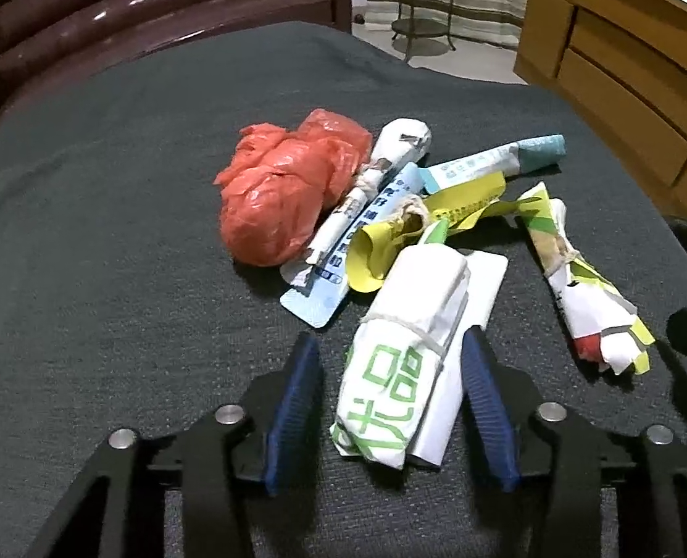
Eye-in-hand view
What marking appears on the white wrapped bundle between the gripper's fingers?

Green printed characters

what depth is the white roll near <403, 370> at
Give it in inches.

about 4.2 in

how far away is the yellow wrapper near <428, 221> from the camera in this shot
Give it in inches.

about 5.6 in

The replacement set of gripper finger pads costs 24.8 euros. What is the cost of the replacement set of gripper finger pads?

24.8 euros

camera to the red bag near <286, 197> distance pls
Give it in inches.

about 5.4 in

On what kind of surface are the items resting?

They are resting on a surface covered with dark grey fabric.

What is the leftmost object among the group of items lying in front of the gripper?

It is a crumpled red plastic bag.

